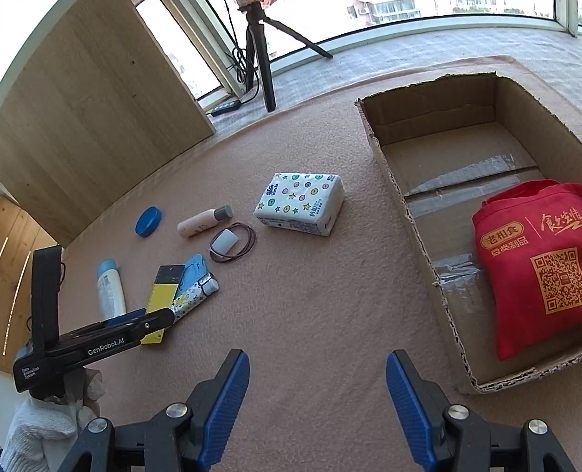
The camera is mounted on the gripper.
What depth would a depth sensor at the camera report for pixel (239, 265)? Give it in centimetres. No need to be exact.
29 cm

Looking at this photo, is pixel (381, 77) or pixel (156, 301) farther from where the picture was taken?
Pixel (381, 77)

Say which is more distant from the camera: pixel (270, 45) or pixel (561, 325).
Pixel (270, 45)

How much is the distance from pixel (105, 114) to pixel (270, 45)? Give it in centimetres. No need to be exact.
35 cm

